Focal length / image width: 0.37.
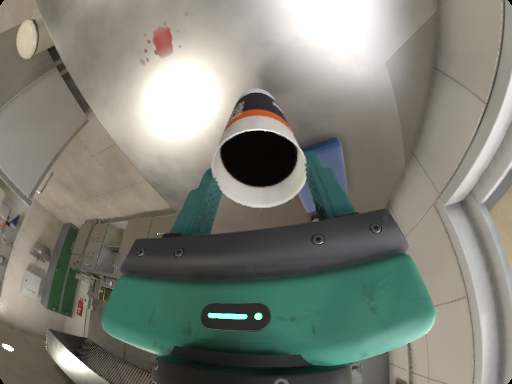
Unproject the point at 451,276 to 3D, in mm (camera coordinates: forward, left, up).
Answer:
(196, -368, -159)

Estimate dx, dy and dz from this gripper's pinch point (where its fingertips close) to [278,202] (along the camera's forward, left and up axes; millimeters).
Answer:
(18, -16, -27)

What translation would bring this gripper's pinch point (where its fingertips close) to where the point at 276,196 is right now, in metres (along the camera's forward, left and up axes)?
(0.022, -0.015, -0.022)

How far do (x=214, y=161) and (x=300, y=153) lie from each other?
63 millimetres

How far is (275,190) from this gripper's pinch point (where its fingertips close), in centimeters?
3.3

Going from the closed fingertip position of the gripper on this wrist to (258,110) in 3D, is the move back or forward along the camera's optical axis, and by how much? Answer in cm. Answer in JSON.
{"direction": "back", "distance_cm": 1.9}

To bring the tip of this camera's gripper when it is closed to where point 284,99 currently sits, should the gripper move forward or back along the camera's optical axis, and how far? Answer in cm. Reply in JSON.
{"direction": "forward", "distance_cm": 10.2}

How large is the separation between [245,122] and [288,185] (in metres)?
0.072

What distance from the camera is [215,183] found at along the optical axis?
140 millimetres

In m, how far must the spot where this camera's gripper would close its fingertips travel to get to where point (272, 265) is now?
0.105

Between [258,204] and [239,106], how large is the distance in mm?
89

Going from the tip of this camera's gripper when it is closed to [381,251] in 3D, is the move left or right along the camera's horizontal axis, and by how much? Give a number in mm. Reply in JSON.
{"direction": "right", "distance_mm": 34}

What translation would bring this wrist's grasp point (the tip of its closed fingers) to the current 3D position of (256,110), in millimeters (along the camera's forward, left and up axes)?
(-19, 4, 43)

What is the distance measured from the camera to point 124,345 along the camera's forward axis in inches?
59.38

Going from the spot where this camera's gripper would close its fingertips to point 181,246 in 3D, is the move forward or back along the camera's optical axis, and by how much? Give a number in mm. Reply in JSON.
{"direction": "back", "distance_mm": 83}

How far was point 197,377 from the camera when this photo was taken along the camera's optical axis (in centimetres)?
2.4

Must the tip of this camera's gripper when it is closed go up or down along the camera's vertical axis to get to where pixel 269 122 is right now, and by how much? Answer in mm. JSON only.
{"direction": "up", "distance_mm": 28}

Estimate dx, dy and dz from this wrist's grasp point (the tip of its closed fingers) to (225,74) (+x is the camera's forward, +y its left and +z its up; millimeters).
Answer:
(70, 45, 141)

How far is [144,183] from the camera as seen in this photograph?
1685mm

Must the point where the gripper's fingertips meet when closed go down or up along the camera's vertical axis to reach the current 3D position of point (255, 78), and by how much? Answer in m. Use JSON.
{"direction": "up", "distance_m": 0.136}
